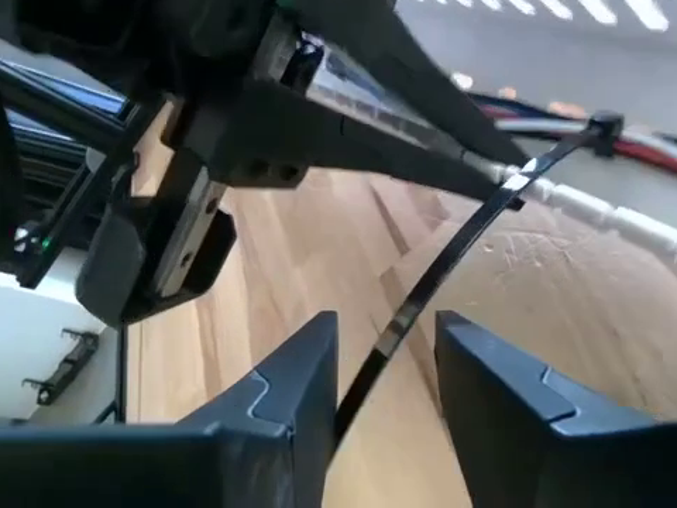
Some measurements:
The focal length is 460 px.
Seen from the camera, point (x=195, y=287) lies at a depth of 177 mm.
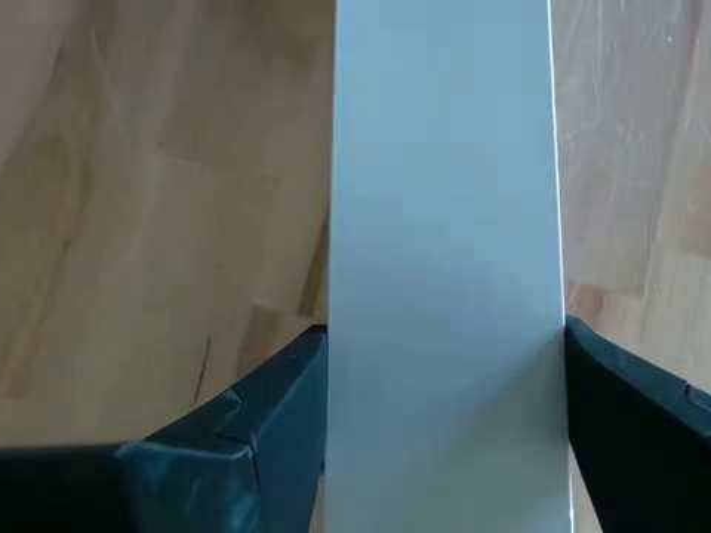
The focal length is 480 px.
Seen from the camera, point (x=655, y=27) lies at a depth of 164 mm.
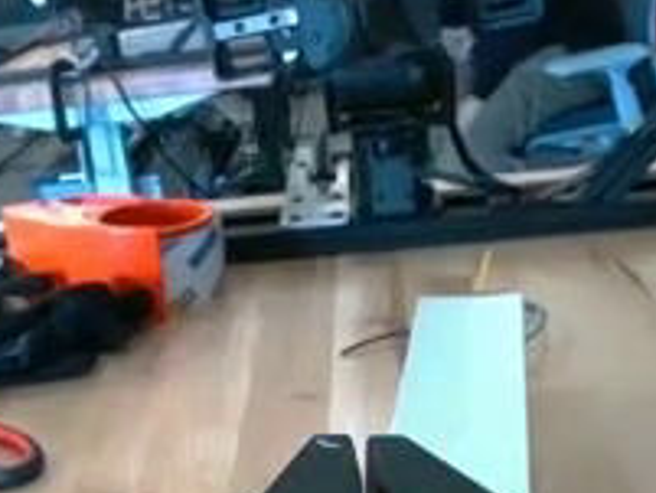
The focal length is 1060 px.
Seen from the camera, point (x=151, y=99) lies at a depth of 2323 mm.
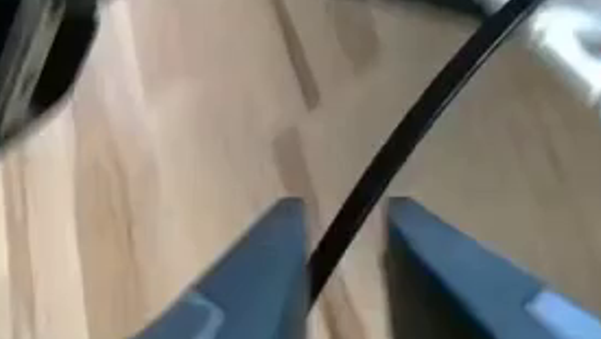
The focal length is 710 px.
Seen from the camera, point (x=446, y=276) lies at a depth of 79 mm.
